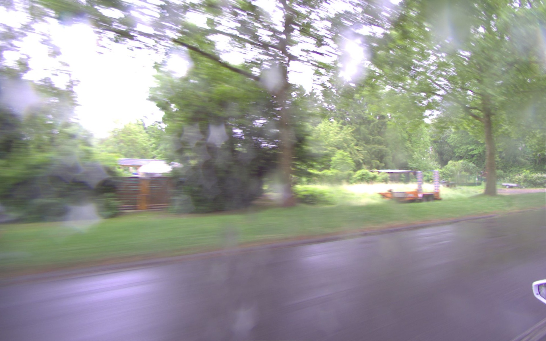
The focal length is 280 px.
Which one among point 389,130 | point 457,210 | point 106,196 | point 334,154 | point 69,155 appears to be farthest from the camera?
point 389,130

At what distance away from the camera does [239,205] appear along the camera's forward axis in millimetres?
18561

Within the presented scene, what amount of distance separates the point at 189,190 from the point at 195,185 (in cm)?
76

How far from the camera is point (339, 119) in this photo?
5234 centimetres

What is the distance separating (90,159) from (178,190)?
190 inches

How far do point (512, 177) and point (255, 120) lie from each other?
186 feet

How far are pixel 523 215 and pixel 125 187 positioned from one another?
741 inches

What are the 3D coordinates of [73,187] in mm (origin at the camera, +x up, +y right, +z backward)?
(-728, -10325, -14341)

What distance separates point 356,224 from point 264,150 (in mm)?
12344

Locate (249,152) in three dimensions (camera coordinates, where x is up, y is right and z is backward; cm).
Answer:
(120, -159, -1730)

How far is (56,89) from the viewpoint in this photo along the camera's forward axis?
16.7m

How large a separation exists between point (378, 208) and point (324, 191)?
1201 cm

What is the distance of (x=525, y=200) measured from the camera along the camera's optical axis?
43.0ft

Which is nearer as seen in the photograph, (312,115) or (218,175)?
(312,115)

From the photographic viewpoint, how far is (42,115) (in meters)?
14.1

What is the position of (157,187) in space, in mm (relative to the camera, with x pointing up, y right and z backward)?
(-908, -7291, -17449)

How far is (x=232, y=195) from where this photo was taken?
60.3ft

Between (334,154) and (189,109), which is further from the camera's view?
(334,154)

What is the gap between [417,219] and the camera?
835 centimetres

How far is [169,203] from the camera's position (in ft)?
55.9

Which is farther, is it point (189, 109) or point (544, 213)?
point (189, 109)

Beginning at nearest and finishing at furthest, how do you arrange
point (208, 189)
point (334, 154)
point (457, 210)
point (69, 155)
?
point (457, 210) → point (69, 155) → point (208, 189) → point (334, 154)

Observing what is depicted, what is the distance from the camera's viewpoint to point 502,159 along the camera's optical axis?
74638 millimetres
